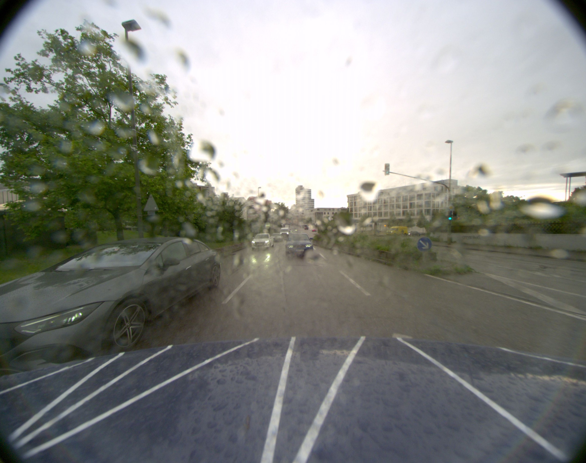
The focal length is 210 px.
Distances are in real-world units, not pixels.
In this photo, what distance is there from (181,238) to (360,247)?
1719 cm

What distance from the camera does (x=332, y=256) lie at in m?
12.9

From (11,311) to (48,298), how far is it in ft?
0.93

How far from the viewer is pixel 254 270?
29.7 feet

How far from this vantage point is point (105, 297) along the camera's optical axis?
2.62 m

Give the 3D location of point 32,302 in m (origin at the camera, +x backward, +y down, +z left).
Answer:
(-2.44, 0.82, 3.10)

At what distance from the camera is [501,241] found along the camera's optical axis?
15.4m

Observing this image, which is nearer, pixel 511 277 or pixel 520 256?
pixel 511 277

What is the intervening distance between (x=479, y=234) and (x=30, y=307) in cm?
2393

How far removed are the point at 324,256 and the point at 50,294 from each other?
453 inches

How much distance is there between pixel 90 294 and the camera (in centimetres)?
268

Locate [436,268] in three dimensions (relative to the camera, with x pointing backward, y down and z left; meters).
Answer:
(-7.48, 1.25, -5.18)

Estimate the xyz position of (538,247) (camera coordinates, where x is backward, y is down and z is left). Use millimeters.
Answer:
(-12922, 858, -15331)

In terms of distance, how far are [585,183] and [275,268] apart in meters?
84.4

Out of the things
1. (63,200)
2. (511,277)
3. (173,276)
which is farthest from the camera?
(63,200)

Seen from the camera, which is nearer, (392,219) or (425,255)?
(425,255)

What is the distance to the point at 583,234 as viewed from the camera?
35.9ft

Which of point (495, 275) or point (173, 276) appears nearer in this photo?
point (173, 276)

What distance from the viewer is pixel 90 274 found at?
140 inches

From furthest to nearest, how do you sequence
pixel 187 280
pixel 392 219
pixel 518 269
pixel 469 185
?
pixel 392 219
pixel 469 185
pixel 518 269
pixel 187 280

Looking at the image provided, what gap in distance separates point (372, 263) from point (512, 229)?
13.1 meters

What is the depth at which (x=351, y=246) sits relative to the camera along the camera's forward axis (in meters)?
13.2

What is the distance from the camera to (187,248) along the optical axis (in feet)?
16.0
